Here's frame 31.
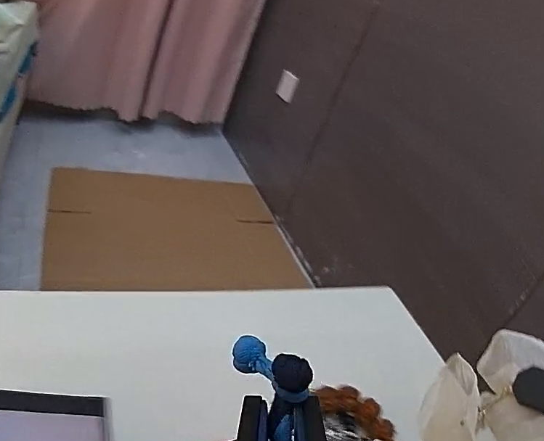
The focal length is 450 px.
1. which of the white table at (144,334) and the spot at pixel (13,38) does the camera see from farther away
The spot at pixel (13,38).
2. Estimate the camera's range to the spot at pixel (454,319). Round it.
0.76 m.
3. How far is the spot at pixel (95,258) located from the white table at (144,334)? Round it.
0.76 m.
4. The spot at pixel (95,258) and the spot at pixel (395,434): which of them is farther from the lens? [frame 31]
The spot at pixel (95,258).
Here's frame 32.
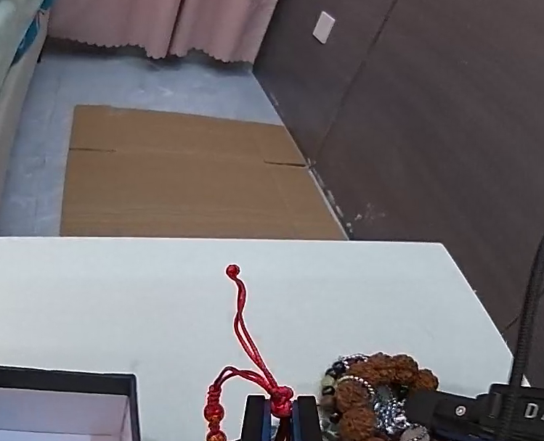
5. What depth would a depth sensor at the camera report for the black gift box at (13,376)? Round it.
0.14 m.
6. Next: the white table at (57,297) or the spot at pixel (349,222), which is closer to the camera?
The white table at (57,297).
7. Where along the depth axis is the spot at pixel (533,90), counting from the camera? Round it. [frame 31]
0.65 m.
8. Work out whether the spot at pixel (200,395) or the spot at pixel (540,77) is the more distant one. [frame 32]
The spot at pixel (540,77).
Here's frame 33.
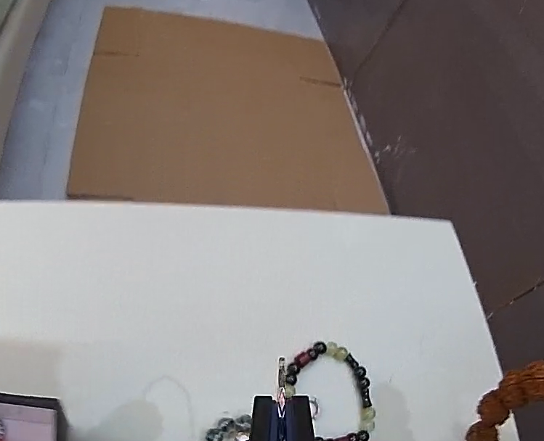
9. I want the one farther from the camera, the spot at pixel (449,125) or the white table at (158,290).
The spot at pixel (449,125).
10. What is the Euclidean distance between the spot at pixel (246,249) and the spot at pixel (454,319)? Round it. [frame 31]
0.61 m.
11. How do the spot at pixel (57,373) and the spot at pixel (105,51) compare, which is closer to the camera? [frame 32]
The spot at pixel (57,373).
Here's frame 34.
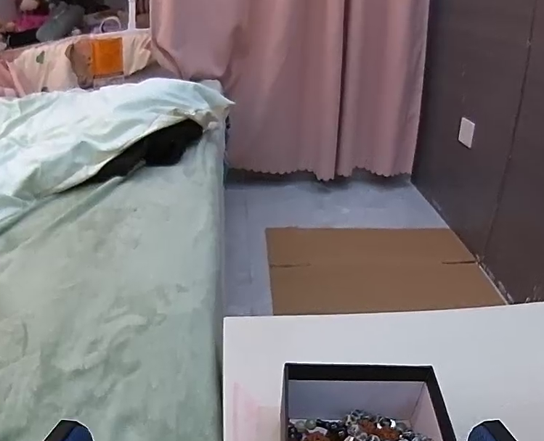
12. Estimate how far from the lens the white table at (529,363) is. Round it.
0.35 m.
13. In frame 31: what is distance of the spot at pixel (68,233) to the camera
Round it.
1.02 m.
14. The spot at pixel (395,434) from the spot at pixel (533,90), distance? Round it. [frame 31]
0.64 m.
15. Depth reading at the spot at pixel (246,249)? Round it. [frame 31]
1.21 m.
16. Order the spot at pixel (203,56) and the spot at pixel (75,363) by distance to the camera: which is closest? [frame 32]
The spot at pixel (75,363).
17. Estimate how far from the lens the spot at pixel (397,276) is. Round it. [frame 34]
1.26 m.
